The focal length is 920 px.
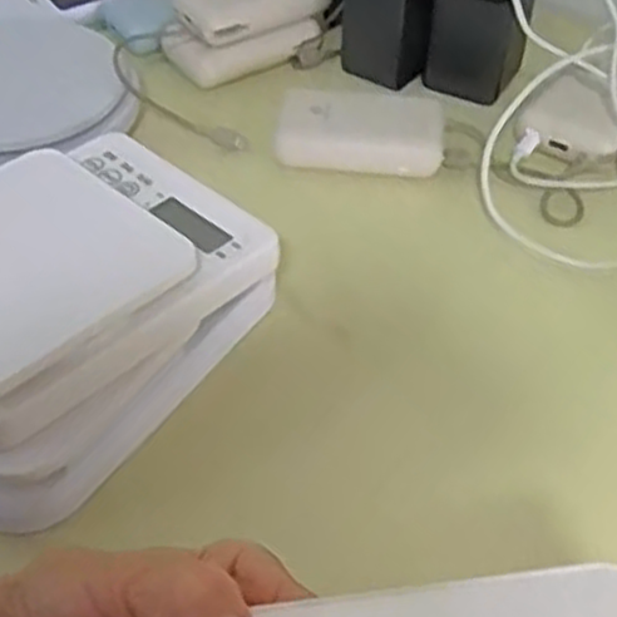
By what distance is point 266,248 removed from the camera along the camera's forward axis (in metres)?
0.446

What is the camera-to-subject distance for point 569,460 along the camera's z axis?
42.1 centimetres

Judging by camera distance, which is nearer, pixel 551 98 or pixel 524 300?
pixel 524 300

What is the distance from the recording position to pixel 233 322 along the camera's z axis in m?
0.459

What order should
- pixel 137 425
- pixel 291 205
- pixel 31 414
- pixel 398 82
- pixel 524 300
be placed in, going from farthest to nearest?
pixel 398 82
pixel 291 205
pixel 524 300
pixel 137 425
pixel 31 414

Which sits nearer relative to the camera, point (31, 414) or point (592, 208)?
point (31, 414)

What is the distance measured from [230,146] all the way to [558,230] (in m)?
0.209

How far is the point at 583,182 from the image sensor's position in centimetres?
55.4

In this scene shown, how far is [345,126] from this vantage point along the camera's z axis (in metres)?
0.564

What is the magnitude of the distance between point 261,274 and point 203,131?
6.99 inches

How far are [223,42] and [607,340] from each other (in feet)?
1.053

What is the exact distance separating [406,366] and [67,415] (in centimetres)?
16.8

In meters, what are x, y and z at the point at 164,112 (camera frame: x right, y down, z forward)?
(-0.096, -0.131, 0.605)

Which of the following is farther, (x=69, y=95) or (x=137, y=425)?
(x=69, y=95)

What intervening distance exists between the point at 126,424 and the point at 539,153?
30.7cm

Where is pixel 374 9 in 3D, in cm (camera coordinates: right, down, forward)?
(4.3, -19.5, 60.0)

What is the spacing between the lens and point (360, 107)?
0.576 metres

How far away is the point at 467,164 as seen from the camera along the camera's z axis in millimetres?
559

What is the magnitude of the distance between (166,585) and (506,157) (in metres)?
0.385

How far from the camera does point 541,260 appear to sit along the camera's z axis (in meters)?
0.510

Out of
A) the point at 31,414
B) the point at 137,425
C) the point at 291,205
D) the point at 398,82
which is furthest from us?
the point at 398,82

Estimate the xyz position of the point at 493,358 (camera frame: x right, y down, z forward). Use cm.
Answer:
(9.1, 2.4, 46.1)

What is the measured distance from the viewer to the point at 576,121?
584 mm
